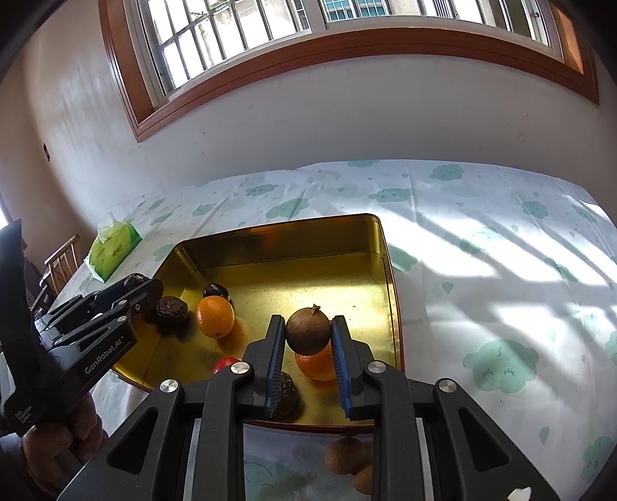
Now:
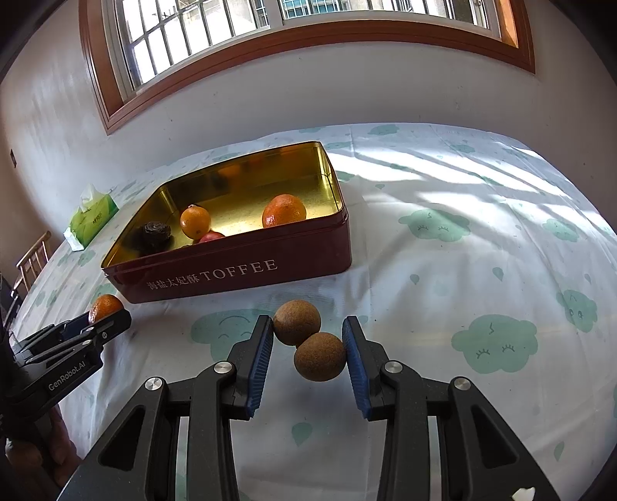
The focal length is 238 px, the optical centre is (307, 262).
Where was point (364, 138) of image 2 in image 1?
[425, 184]
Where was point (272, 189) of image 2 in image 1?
[312, 269]
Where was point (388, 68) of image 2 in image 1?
[450, 89]
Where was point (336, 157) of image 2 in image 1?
[394, 218]
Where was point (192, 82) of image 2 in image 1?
[225, 93]
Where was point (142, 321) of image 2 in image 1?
hidden
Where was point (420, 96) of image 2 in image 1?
[484, 126]
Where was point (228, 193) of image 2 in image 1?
[258, 262]
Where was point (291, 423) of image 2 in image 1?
out of view
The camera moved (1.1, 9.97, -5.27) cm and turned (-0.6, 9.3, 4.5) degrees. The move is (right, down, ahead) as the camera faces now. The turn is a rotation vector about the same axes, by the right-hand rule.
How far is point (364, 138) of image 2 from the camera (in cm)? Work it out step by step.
In image 1: (425, 184)
Lens distortion: too large to triangulate
Depth by eye ≈ 39.2 cm
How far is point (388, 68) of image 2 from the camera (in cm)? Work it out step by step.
In image 1: (450, 89)
Lens distortion: too large to triangulate
Depth by eye ≈ 42.3 cm
